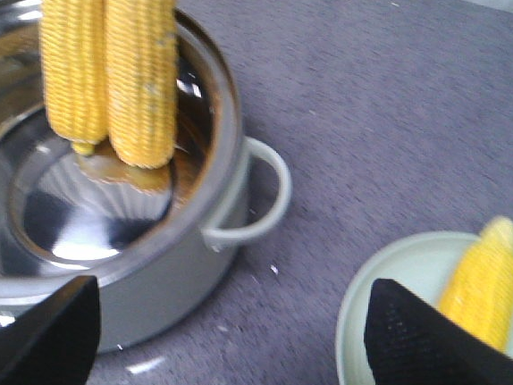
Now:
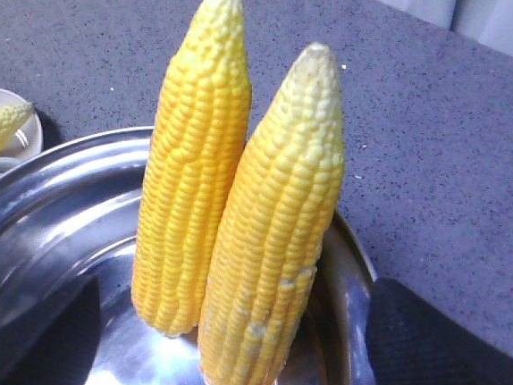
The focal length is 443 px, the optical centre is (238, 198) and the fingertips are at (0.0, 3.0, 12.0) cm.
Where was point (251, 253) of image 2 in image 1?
[131, 22]
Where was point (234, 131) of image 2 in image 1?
out of view
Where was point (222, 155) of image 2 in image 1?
out of view
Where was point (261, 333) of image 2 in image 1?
[153, 92]
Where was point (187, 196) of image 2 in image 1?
[77, 8]
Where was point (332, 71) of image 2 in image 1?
out of view
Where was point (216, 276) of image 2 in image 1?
[113, 60]
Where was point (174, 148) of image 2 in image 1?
out of view
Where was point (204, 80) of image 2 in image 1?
out of view
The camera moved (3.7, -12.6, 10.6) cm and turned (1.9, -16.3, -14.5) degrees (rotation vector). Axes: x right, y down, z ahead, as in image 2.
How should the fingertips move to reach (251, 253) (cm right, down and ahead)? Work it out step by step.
Match in image 1: (131, 22)
Lens distortion: small
Corrected for the turn = (131, 22) rotated by (-1.9, 16.3, 14.5) degrees = (302, 36)
Disparity in y = 36 − 253 = -217 px
Pixels from centre = 36 − 198 = -162 px
Depth = (focal length × move down − pixels from centre × move ahead) / disparity = (443 × (-12.6) − (-162) × 10.6) / (-217) = (-5581.8 − (-1717.2)) / (-217) = -3864.6 / (-217) = 17.8 cm
Right of the camera = (x − centre x) × depth / focal length = (251 − 238) × 17.8 / 443 = 0.5 cm
Down from the camera = (y − centre y) × depth / focal length = (253 − 198) × 17.8 / 443 = 2.2 cm
Offset = (right, down, depth) − fingertips = (0.5, 2.2, 17.8) − (0.0, 3.0, 12.0) = (0.5, -0.8, 5.8) cm
Between the fingers? no
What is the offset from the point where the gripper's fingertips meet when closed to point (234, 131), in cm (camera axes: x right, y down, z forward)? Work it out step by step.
Match in image 1: out of view, so can't triangulate
Depth by eye ≈ 19.4 cm
Right of the camera = (x − centre x) × depth / focal length = (234 − 238) × 19.4 / 443 = -0.2 cm
Down from the camera = (y − centre y) × depth / focal length = (131 − 198) × 19.4 / 443 = -2.9 cm
Offset = (right, down, depth) − fingertips = (-0.2, -2.9, 19.4) − (0.0, 3.0, 12.0) = (-0.2, -5.9, 7.4) cm
Between the fingers? no
